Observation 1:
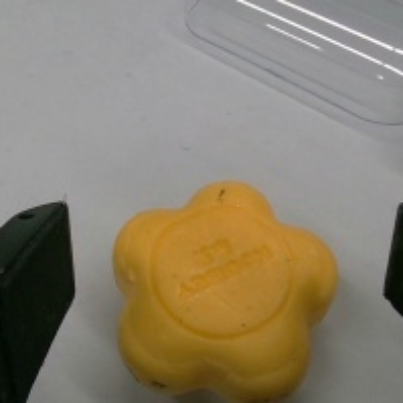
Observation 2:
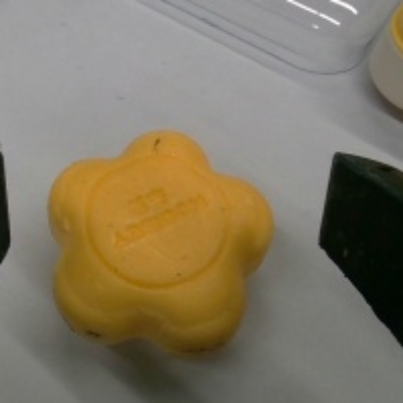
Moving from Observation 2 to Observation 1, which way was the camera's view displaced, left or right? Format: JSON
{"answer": "left"}

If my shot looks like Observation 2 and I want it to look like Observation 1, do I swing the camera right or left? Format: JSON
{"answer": "left"}

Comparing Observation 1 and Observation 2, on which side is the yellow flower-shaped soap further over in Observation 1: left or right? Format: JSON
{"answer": "right"}

